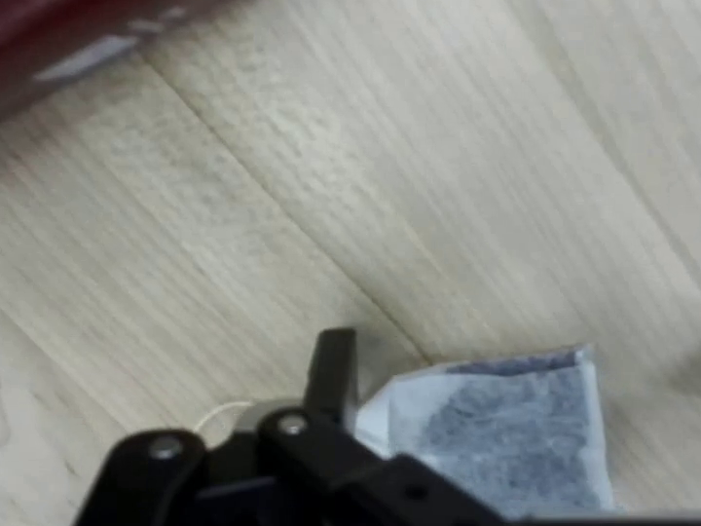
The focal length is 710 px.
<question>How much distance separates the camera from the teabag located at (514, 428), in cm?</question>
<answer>around 15.8 centimeters</answer>
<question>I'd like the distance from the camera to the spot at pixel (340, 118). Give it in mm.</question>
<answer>around 147 millimeters</answer>
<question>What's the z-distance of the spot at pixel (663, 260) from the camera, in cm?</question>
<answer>around 15.1 centimeters</answer>
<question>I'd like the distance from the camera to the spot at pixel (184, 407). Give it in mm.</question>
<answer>around 171 millimeters</answer>
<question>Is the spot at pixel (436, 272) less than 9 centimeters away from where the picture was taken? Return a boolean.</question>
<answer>false</answer>
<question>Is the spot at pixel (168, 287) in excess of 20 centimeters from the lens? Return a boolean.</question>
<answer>false</answer>
